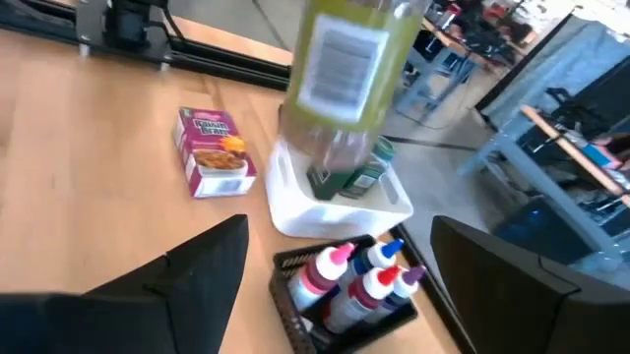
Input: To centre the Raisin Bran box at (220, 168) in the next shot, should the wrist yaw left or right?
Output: Left.
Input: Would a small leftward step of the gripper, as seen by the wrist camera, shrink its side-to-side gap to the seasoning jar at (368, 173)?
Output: No.
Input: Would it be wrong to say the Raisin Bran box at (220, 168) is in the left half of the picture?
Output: No.
